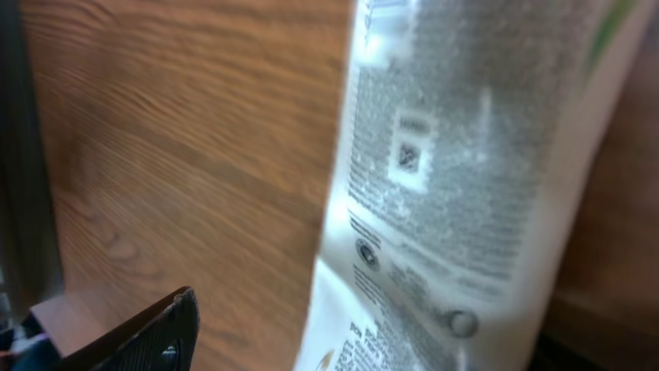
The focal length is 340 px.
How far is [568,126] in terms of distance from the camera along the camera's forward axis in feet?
0.275

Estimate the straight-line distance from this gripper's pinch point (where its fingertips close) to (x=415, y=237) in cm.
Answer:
3.5

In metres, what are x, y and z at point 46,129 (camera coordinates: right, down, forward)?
(-0.250, -0.049, 0.295)

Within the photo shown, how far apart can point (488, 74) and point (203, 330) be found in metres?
0.204

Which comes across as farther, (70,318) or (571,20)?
(70,318)

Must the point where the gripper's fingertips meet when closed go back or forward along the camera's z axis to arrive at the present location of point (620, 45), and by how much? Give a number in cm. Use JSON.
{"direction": "back", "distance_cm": 2.1}

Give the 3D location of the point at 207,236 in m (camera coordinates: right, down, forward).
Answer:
(-0.064, 0.028, 0.181)

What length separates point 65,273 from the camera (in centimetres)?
34.5

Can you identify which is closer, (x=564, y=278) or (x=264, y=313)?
(x=564, y=278)

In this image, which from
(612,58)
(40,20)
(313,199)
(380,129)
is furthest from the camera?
(40,20)

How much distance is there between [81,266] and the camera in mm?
311

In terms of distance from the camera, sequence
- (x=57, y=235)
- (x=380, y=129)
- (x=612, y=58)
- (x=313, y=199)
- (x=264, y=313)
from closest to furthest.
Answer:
(x=612, y=58)
(x=380, y=129)
(x=313, y=199)
(x=264, y=313)
(x=57, y=235)

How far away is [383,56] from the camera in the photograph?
0.106 metres

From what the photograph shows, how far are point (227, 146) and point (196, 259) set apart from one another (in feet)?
0.249

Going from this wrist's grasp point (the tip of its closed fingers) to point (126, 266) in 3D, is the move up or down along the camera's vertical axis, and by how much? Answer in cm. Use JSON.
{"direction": "down", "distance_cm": 2.8}

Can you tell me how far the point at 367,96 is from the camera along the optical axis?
0.365ft

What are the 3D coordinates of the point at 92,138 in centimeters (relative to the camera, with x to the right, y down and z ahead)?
(-17.2, -3.3, 24.3)

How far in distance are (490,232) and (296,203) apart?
0.075 meters

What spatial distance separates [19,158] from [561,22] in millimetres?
405

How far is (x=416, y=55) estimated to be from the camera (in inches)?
3.89

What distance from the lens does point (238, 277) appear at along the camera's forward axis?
17.2cm

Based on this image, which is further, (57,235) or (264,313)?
(57,235)

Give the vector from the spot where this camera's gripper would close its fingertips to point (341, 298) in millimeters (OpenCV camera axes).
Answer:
(6, 10, 37)

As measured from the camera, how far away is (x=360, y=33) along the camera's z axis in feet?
0.354

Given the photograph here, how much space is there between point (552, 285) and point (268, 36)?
0.127 m

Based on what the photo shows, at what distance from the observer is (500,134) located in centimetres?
8.9

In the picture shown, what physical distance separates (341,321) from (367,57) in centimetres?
9.9
